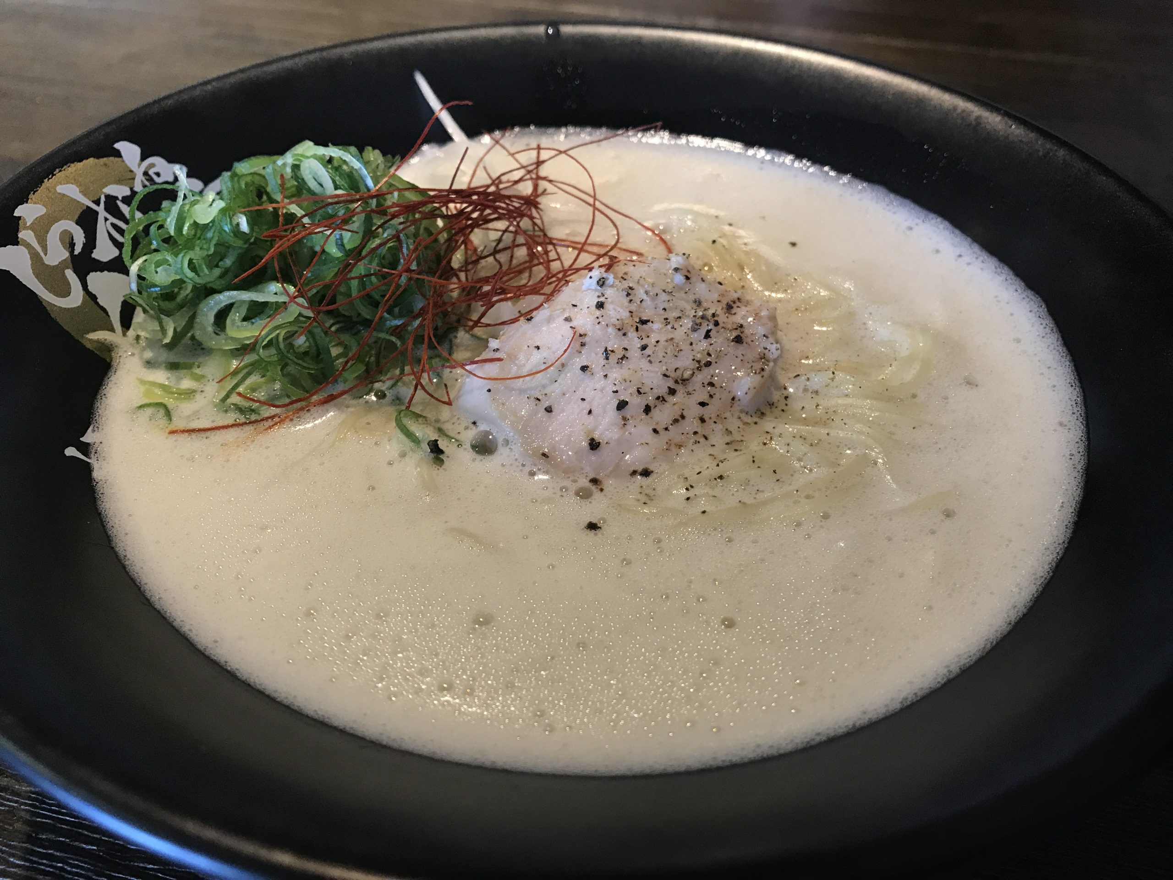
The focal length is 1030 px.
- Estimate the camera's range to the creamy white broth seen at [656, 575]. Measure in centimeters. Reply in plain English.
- The camera sees the creamy white broth seen at [656, 575] at a depth of 15.1 centimeters.
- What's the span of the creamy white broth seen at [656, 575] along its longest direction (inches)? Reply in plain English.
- At full length, the creamy white broth seen at [656, 575] measures close to 5.5 inches.
